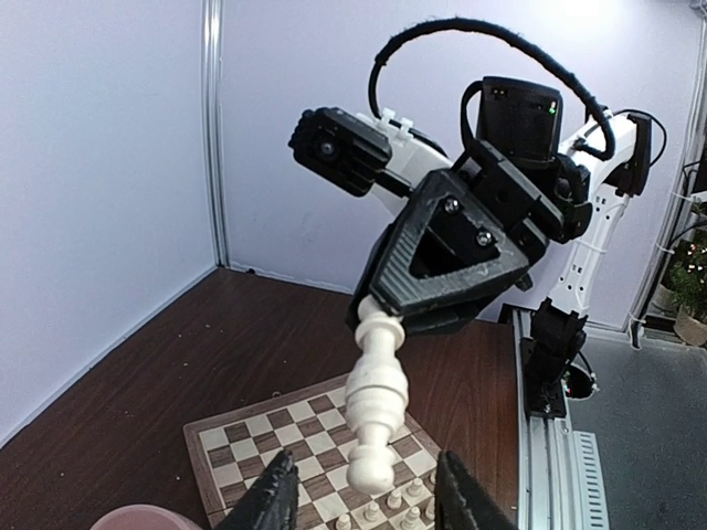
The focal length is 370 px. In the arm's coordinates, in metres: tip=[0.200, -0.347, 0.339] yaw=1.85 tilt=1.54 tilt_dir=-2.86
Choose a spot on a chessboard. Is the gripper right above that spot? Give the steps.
Chessboard: at (232, 446)
Going straight down, the gripper lands at: (367, 468)
Offset right in the picture ≈ -0.160 m
Offset up in the picture ≈ 0.214 m
Picture right, in the arm's axes = (cos(yaw), sin(yaw)) = (cos(1.85), sin(1.85)) = (-0.276, 0.961)
Picture up, in the arm's axes = (-sin(yaw), cos(yaw)) = (-0.961, -0.276)
Move = offset right × picture right + offset up × picture up = -0.160 × (-0.276, 0.961) + 0.214 × (-0.961, -0.276) = (-0.161, -0.213) m
Target = tip + move = (0.200, -0.347) + (-0.161, -0.213) = (0.039, -0.560) m
Distance to move = √((-0.161)² + (-0.213)²) = 0.267 m
Lined up (within 0.02 m)? 0.267 ≥ 0.02, so no
